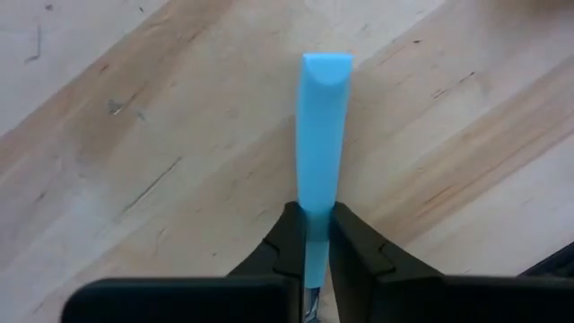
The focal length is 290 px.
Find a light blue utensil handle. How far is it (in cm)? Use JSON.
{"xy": [326, 67], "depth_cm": 7.5}
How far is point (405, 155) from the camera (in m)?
0.10
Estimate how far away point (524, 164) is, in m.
0.11
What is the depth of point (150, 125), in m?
0.09
